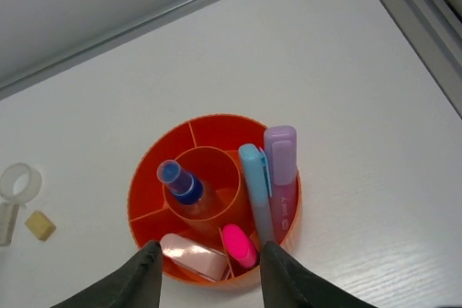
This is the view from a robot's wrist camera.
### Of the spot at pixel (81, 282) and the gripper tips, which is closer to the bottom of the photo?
The spot at pixel (81, 282) is nearer the bottom of the photo than the gripper tips.

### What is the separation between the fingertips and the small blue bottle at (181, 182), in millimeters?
The fingertips are 102 millimeters from the small blue bottle at (181, 182).

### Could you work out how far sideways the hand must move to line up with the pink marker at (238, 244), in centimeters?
Roughly 1.9 centimeters right.

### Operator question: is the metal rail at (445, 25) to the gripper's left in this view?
No.

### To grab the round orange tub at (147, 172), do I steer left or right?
Left for the round orange tub at (147, 172).

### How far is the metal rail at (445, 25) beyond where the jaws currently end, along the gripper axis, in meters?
I'd say 0.346 meters.

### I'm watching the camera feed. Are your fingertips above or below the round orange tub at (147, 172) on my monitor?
The fingertips appear below the round orange tub at (147, 172) in the photo.

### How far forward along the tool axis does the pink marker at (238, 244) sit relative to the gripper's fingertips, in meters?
That'd be 0.065 meters.

